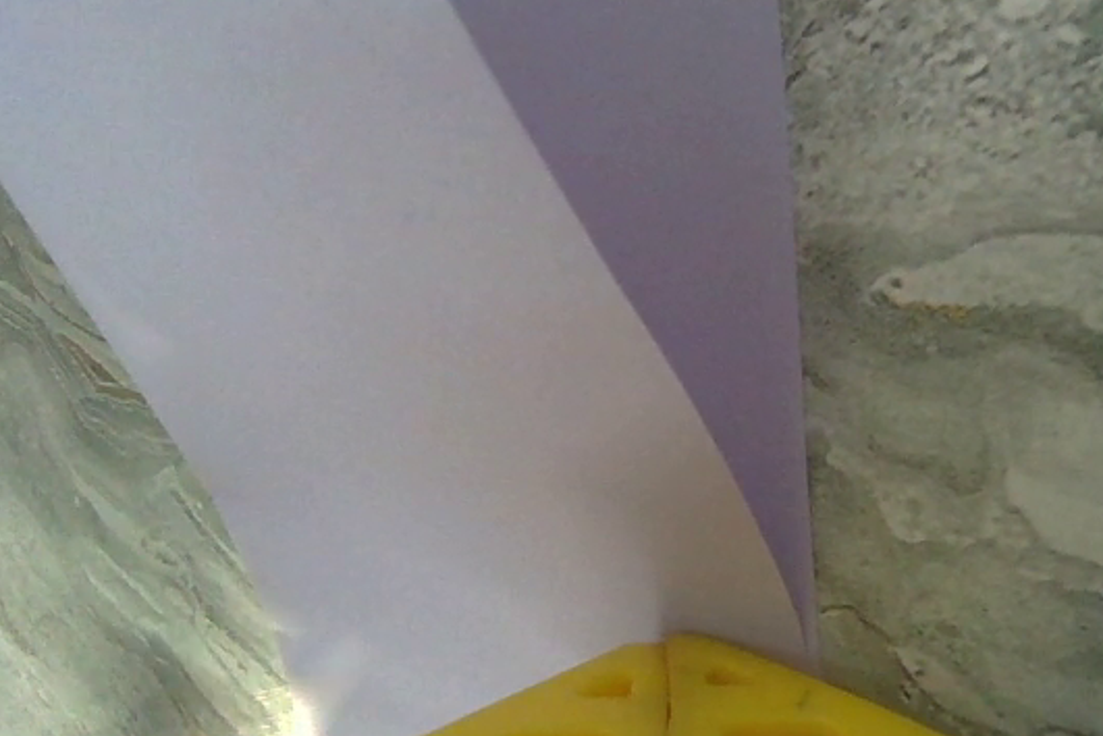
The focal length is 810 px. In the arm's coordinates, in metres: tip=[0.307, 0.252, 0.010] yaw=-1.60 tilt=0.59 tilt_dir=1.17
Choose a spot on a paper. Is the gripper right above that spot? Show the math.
Paper: at (266, 152)
Spot straight below the gripper: (677, 675)
Offset right in the image ≈ -0.060 m
Offset up in the image ≈ 0.060 m
Image right, in the arm's axes = (cos(yaw), sin(yaw)) = (cos(-1.60), sin(-1.60)) = (-0.029, -1.000)
Image up, in the arm's axes = (-sin(yaw), cos(yaw)) = (1.000, -0.029)
Move = offset right × image right + offset up × image up = -0.060 × (-0.029, -1.000) + 0.060 × (1.000, -0.029) = (0.062, 0.058) m
Goal = tip + move = (0.307, 0.252) + (0.062, 0.058) = (0.369, 0.310) m
Distance to move = √(0.062² + 0.058²) = 0.085 m
Lined up (within 0.02 m)? 0.085 ≥ 0.02, so no
